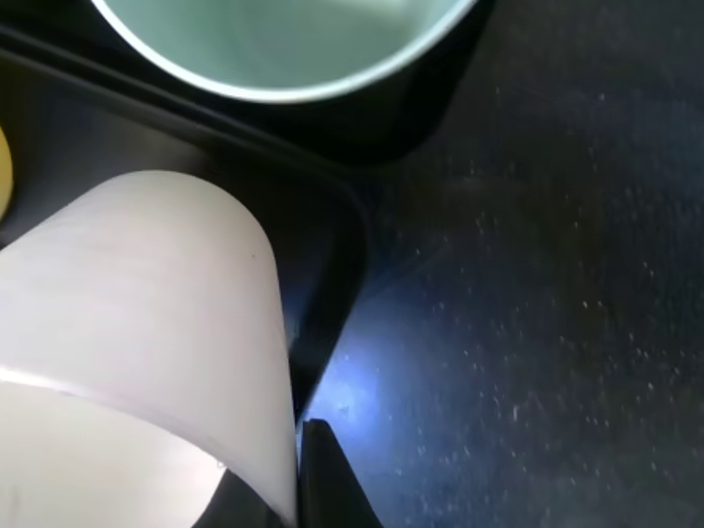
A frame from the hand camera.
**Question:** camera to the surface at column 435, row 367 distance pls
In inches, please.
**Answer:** It's about 6.9 inches away.

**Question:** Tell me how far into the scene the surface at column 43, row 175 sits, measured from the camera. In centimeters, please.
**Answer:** Estimated at 16.2 centimeters.

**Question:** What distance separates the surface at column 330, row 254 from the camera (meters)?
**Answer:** About 0.167 meters.

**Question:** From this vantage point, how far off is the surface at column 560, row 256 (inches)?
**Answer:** Depth: 6.6 inches.

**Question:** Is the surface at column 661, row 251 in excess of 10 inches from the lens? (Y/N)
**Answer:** N

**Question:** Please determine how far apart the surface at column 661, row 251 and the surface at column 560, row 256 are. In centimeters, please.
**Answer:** Straight line: 3.0 centimeters.

